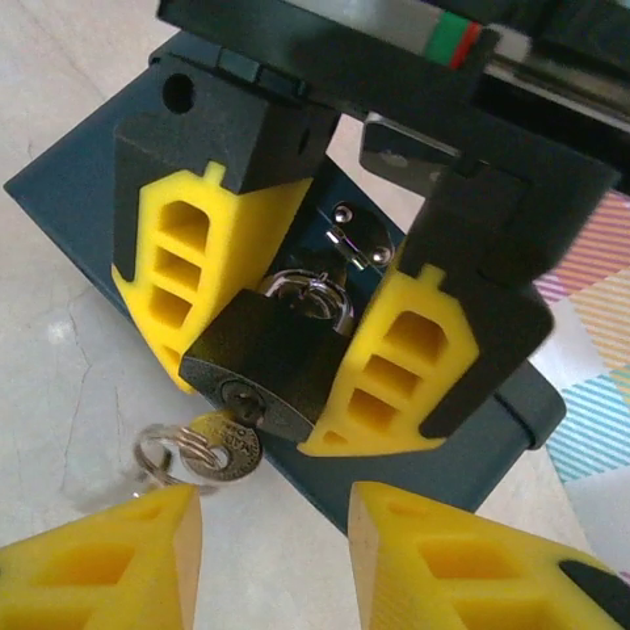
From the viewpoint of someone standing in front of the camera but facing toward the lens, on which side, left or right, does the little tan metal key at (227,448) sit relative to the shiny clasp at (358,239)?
Right.
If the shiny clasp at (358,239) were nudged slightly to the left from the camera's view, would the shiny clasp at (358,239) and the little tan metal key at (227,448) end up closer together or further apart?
Closer together.
